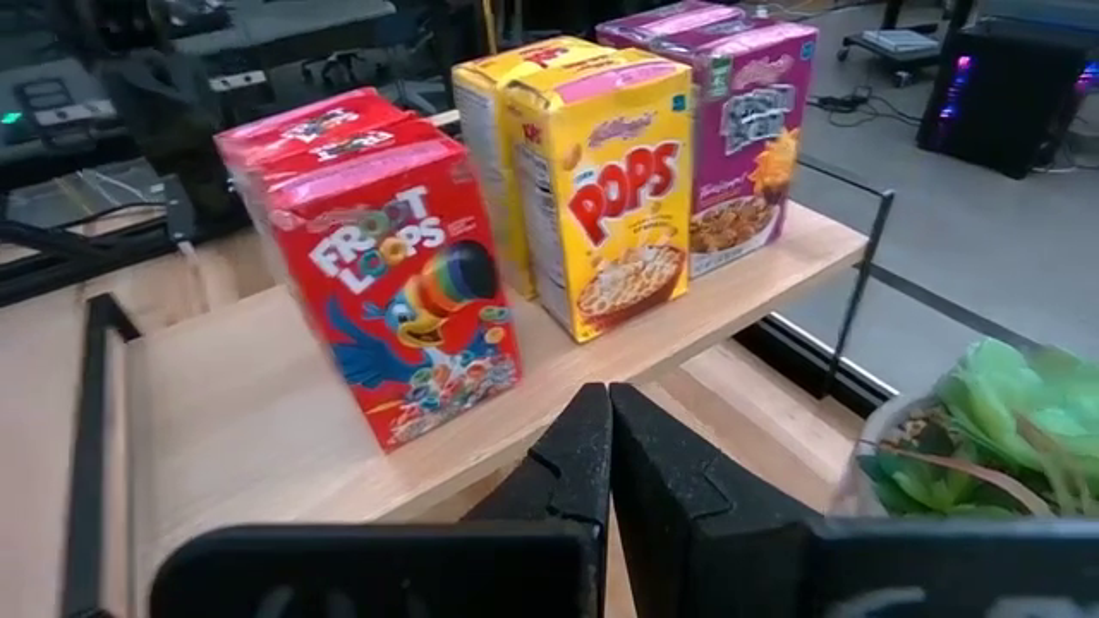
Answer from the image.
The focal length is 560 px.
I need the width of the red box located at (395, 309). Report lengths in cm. 7.1
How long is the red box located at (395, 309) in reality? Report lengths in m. 0.127
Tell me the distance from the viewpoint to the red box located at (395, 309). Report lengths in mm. 210
